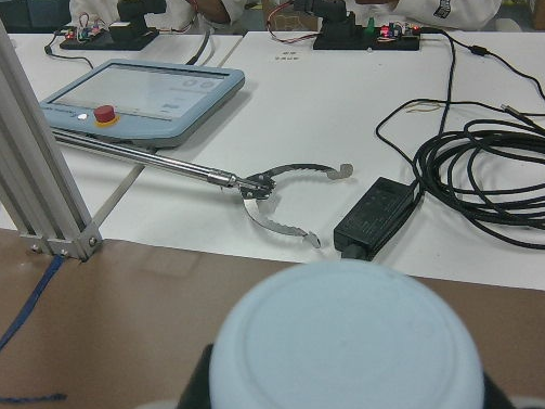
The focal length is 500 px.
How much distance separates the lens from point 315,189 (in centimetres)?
63.2

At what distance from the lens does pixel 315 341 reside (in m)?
0.12

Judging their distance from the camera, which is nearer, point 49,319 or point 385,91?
point 49,319

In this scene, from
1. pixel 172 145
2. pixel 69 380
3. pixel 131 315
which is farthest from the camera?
pixel 172 145

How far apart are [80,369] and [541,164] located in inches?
21.72

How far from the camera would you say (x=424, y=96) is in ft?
2.54

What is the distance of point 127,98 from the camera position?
0.81 m

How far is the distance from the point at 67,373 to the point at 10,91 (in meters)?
0.21

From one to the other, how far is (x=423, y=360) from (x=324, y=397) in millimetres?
23

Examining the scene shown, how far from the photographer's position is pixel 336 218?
23.14 inches

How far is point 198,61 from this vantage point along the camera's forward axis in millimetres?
967

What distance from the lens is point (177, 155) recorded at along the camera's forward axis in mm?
725

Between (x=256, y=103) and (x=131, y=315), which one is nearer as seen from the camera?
(x=131, y=315)

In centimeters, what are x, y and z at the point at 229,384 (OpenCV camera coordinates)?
(-0.9, 3.9, 11.0)

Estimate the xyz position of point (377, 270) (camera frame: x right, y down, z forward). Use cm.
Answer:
(2.8, 1.7, 13.2)

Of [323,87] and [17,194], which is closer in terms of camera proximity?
[17,194]

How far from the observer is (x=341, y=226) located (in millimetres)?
534

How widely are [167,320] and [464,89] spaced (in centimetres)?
59.6

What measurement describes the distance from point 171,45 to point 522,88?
673mm

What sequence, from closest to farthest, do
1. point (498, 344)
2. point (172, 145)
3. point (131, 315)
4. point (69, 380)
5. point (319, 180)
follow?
1. point (498, 344)
2. point (69, 380)
3. point (131, 315)
4. point (319, 180)
5. point (172, 145)

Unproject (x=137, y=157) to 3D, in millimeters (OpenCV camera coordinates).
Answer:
(-179, -62, 675)

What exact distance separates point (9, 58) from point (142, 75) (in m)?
0.53

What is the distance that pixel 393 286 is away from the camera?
12.7cm
